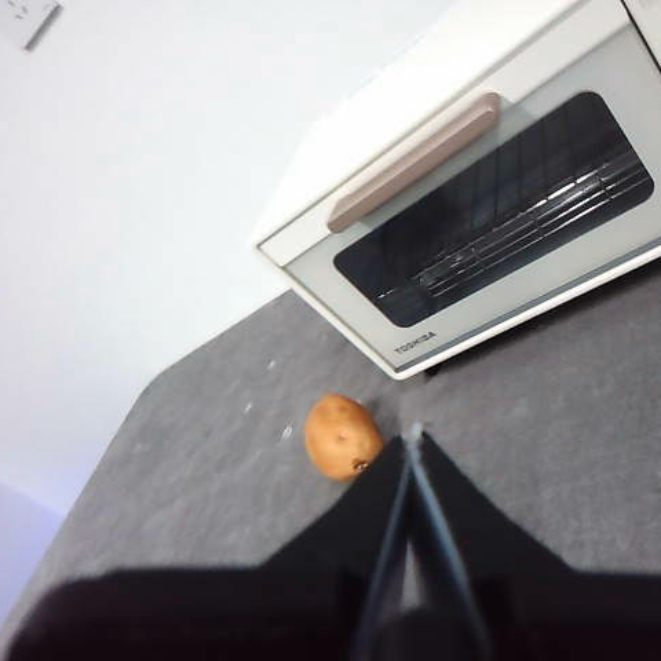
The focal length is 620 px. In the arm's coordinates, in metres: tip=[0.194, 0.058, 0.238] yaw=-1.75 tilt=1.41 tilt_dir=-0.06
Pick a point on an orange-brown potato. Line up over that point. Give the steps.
Orange-brown potato: at (343, 435)
Going straight down, the gripper lands: below the image
Error right in the image: about -0.197 m
Error up in the image: about 0.282 m
Image right, in the arm's axes = (cos(yaw), sin(yaw)) = (cos(-1.75), sin(-1.75)) = (-0.178, -0.984)
Image up, in the arm's axes = (-sin(yaw), cos(yaw)) = (0.984, -0.178)
Move = error right * image right + error up * image up = -0.197 * (-0.178, -0.984) + 0.282 * (0.984, -0.178) = (0.313, 0.144) m
Goal = tip + move = (0.194, 0.058) + (0.313, 0.144) = (0.507, 0.202) m
Length of the move = sqrt(0.313^2 + 0.144^2) = 0.345 m
Lined up to begin with (within 0.02 m)? 0.345 >= 0.02, so no
